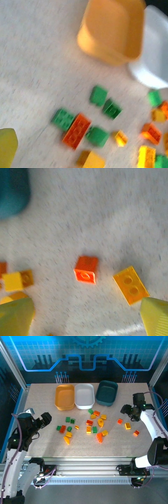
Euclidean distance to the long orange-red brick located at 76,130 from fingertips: 23.0 centimetres
